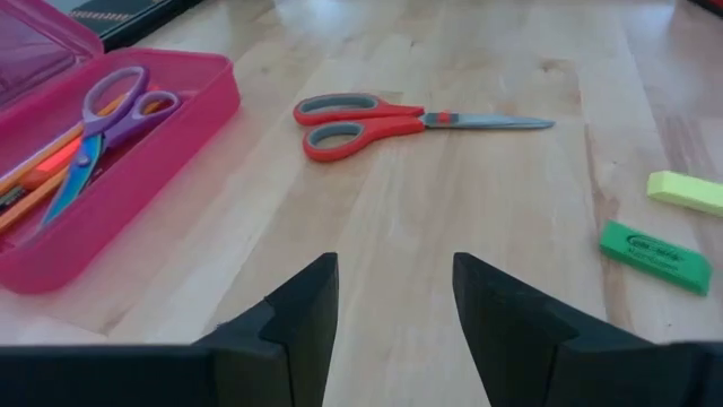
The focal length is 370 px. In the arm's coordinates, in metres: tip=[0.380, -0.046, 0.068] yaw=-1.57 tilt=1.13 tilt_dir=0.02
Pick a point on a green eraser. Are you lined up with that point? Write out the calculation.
Green eraser: pixel (673, 263)
Where the gripper would land if lowered vertically: (396, 366)
Error right in the picture ≈ 0.139 m
Error up in the picture ≈ 0.042 m
Picture right, in the arm's axes = (cos(yaw), sin(yaw)) = (cos(-1.57), sin(-1.57)) = (0.001, -1.000)
Picture up, in the arm's axes = (-sin(yaw), cos(yaw)) = (1.000, 0.001)
Move = error right * picture right + error up * picture up = 0.139 * (0.001, -1.000) + 0.042 * (1.000, 0.001) = (0.042, -0.139) m
Goal = tip + move = (0.380, -0.046) + (0.042, -0.139) = (0.422, -0.185) m
Length of the move = sqrt(0.042^2 + (-0.139)^2) = 0.145 m
Lined up (within 0.02 m)? 0.145 >= 0.02, so no
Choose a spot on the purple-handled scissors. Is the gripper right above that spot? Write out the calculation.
Purple-handled scissors: pixel (109, 130)
Where the gripper would land if lowered vertically: (396, 366)
Error right in the picture ≈ -0.214 m
Error up in the picture ≈ 0.178 m
Picture right, in the arm's axes = (cos(yaw), sin(yaw)) = (cos(-1.57), sin(-1.57)) = (0.001, -1.000)
Picture up, in the arm's axes = (-sin(yaw), cos(yaw)) = (1.000, 0.001)
Move = error right * picture right + error up * picture up = -0.214 * (0.001, -1.000) + 0.178 * (1.000, 0.001) = (0.178, 0.214) m
Goal = tip + move = (0.380, -0.046) + (0.178, 0.214) = (0.558, 0.168) m
Length of the move = sqrt(0.178^2 + 0.214^2) = 0.278 m
Lined up (within 0.02 m)? 0.278 >= 0.02, so no
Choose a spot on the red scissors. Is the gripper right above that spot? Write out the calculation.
Red scissors: pixel (355, 114)
Where the gripper would land if lowered vertically: (396, 366)
Error right in the picture ≈ -0.020 m
Error up in the picture ≈ 0.184 m
Picture right, in the arm's axes = (cos(yaw), sin(yaw)) = (cos(-1.57), sin(-1.57)) = (0.001, -1.000)
Picture up, in the arm's axes = (-sin(yaw), cos(yaw)) = (1.000, 0.001)
Move = error right * picture right + error up * picture up = -0.020 * (0.001, -1.000) + 0.184 * (1.000, 0.001) = (0.184, 0.020) m
Goal = tip + move = (0.380, -0.046) + (0.184, 0.020) = (0.564, -0.026) m
Length of the move = sqrt(0.184^2 + 0.020^2) = 0.185 m
Lined up (within 0.02 m)? 0.185 >= 0.02, so no
